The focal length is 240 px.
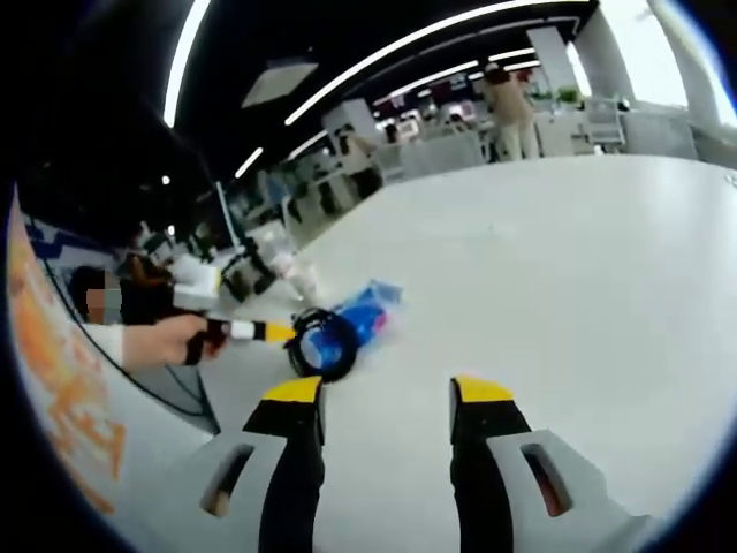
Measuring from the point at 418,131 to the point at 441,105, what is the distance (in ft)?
1.939

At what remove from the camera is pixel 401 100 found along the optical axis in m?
3.082

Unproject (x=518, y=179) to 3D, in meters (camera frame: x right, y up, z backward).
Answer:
(0.431, 0.284, -0.646)

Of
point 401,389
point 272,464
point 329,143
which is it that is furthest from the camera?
point 329,143

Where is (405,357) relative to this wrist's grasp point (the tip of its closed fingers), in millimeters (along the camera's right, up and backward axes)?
(20, -60, -176)

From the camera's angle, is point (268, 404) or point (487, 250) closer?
point (268, 404)

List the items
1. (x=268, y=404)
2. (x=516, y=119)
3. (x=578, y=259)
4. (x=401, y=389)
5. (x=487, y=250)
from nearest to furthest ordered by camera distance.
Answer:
(x=268, y=404), (x=401, y=389), (x=578, y=259), (x=487, y=250), (x=516, y=119)

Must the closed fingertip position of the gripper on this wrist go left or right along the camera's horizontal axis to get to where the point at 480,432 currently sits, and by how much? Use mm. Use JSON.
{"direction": "right", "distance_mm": 19}

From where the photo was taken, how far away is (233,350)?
49.6cm

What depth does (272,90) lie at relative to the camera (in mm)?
2512

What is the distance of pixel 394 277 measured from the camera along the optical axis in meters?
0.480

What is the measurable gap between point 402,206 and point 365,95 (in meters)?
4.703

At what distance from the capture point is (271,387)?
13.62 inches

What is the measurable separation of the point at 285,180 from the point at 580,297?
5.319 meters

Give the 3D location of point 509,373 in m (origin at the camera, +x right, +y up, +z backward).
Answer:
(0.137, -0.112, -0.219)

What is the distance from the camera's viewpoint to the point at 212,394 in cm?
37.6

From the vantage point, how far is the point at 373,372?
0.993 feet

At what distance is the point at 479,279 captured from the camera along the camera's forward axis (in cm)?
36.7

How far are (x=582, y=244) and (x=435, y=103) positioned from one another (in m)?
3.451

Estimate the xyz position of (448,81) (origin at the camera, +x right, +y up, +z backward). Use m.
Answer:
(0.903, 2.550, -2.498)

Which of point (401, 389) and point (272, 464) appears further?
point (401, 389)

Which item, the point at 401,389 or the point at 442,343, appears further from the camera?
the point at 442,343

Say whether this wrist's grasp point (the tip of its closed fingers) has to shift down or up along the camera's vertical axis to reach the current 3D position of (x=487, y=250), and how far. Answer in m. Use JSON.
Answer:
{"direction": "up", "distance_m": 0.090}

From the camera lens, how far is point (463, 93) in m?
2.519

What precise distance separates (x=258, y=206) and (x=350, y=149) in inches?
101.19

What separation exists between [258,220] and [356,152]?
2675 mm

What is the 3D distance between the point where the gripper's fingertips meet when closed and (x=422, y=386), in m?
0.155
